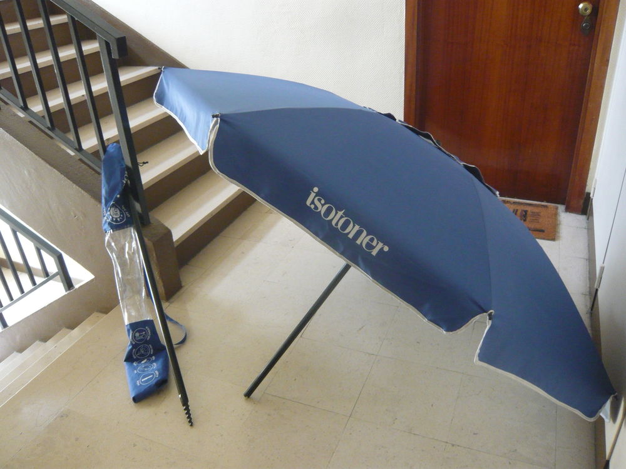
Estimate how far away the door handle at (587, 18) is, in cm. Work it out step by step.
Edges: (586, 1), (586, 34)
Real size ≈ 15.1 cm
Apparent size = 34 - 1 = 33 px
Focal length ≈ 510 px
Depth = focal length × real size / apparent size = 510 × 15.1 / 33 = 233.4 cm
